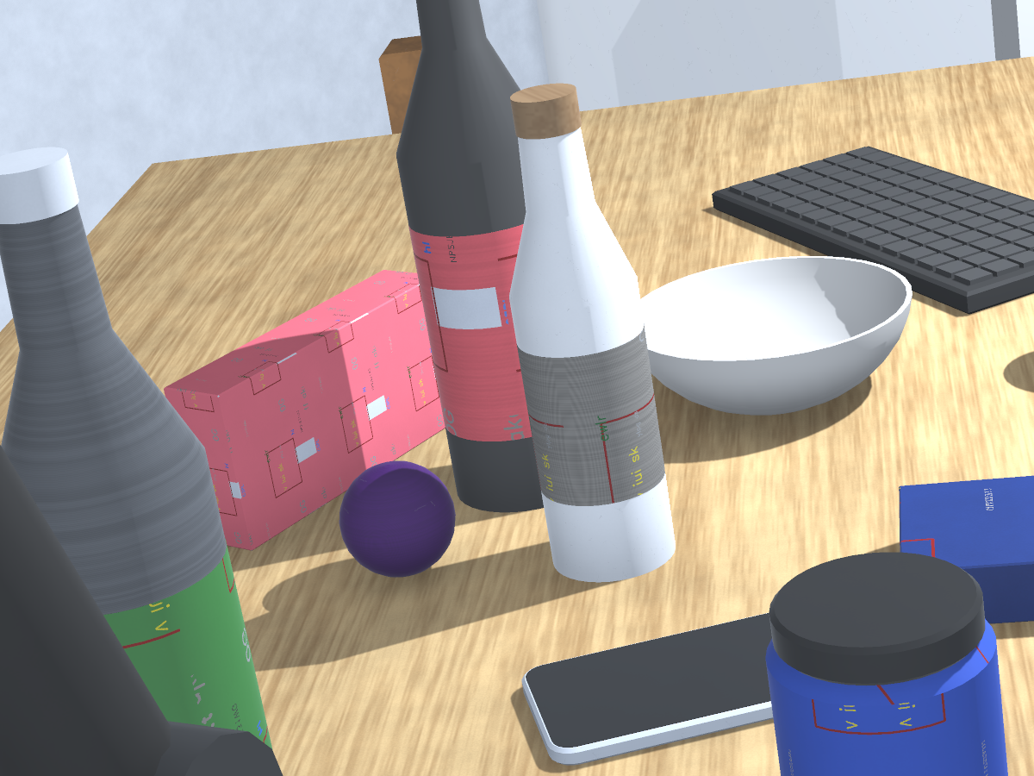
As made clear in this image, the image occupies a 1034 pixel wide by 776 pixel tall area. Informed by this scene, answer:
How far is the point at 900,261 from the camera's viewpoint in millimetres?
1382

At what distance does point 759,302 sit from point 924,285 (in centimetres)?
11.1

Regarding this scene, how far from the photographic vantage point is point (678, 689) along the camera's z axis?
0.952m

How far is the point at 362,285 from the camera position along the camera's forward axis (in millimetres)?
1264

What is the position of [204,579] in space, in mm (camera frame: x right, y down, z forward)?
(-109, 67, 789)

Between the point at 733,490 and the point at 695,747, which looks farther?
the point at 733,490

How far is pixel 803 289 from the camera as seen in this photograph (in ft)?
4.288

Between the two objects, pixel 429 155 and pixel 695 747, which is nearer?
pixel 695 747

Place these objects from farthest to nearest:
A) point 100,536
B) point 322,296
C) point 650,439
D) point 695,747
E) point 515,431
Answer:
point 322,296 > point 515,431 > point 650,439 > point 695,747 > point 100,536

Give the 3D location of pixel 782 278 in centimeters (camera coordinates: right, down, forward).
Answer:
(15.4, -6.3, 131.1)

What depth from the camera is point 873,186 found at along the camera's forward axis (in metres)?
1.518

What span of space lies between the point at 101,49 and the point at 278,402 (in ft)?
8.303

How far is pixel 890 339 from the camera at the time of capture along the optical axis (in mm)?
1200

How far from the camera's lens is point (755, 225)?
1.532 meters

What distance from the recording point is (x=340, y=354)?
47.49 inches

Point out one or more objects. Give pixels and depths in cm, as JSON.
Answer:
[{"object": "bowl", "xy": [775, 325], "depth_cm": 130.7}, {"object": "jar", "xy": [885, 671], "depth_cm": 77.3}]

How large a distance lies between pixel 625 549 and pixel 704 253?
46.7cm

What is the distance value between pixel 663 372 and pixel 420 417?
145mm
